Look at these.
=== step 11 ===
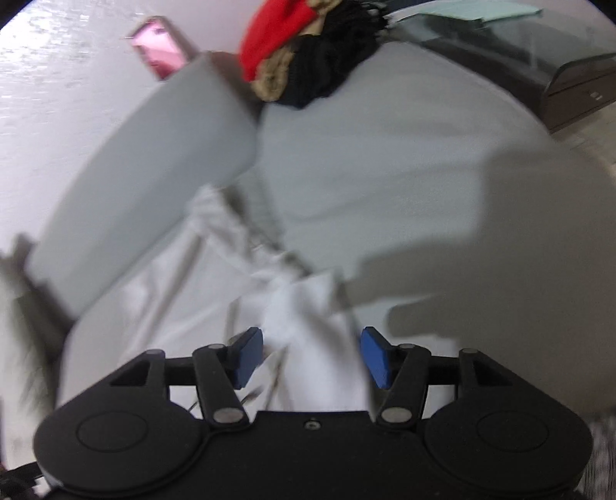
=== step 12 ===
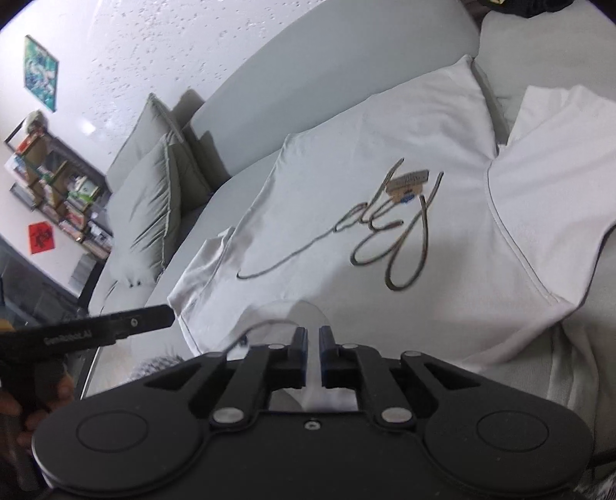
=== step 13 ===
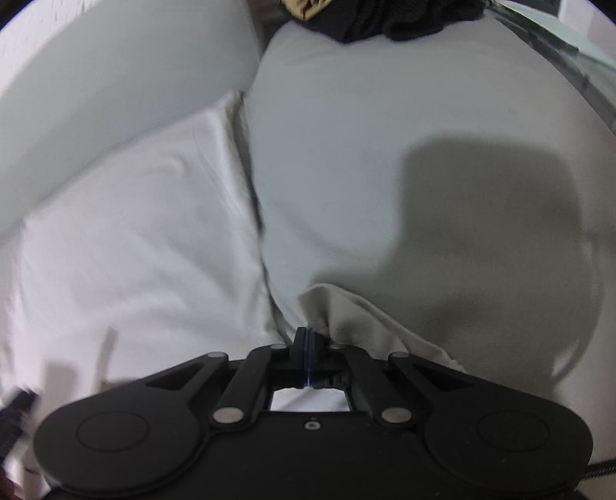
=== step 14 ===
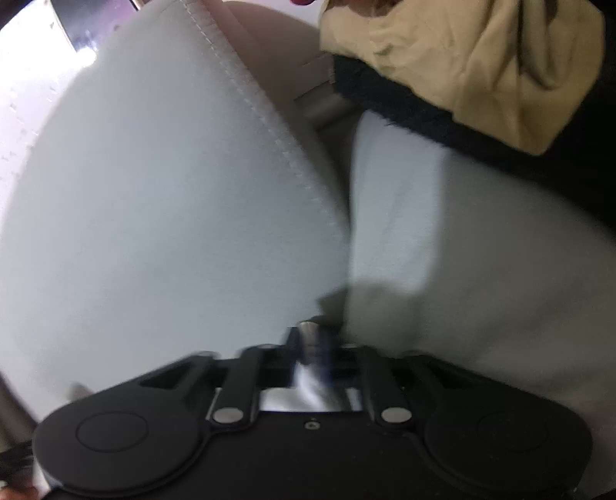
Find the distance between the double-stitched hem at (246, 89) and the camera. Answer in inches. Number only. 5.9
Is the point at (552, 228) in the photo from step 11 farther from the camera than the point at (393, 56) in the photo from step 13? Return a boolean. false
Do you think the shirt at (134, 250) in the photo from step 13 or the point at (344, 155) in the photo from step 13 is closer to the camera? point at (344, 155) in the photo from step 13
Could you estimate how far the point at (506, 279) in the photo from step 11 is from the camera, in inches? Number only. 5.6
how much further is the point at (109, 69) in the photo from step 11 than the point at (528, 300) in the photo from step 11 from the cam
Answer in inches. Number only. 10.9
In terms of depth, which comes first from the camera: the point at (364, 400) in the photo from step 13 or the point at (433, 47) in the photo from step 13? point at (364, 400) in the photo from step 13
